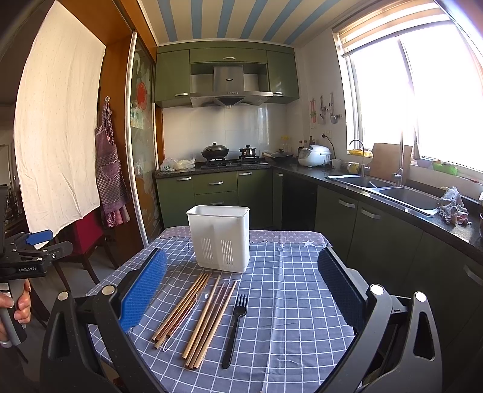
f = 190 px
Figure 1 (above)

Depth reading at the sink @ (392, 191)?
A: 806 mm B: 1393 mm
A
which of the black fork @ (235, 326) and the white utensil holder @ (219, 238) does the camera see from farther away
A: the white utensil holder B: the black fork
A
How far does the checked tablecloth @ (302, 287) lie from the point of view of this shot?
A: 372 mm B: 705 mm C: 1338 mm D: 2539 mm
A
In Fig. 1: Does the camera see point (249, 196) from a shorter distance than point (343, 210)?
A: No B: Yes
A
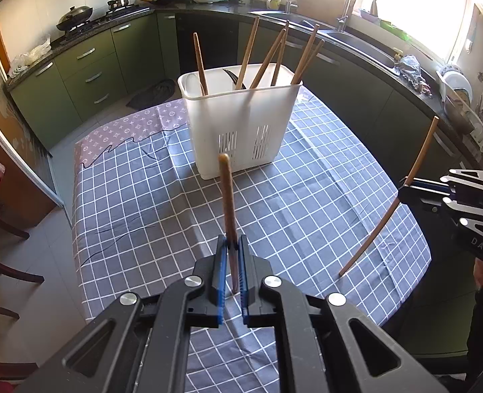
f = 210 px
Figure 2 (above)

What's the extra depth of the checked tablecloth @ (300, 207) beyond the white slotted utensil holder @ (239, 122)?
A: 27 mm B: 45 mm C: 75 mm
C
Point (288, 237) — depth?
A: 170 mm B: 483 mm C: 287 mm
C
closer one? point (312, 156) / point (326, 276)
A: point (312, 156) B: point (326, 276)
B
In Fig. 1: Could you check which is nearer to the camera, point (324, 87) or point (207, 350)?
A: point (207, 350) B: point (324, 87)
A
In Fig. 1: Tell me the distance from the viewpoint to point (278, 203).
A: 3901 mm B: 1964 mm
B
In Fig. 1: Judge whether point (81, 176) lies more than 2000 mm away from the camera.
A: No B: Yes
A
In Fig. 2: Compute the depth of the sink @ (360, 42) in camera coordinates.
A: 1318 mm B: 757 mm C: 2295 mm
B
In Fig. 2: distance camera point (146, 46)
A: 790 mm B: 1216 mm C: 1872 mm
B
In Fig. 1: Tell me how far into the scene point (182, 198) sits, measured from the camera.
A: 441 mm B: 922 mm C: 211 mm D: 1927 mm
D
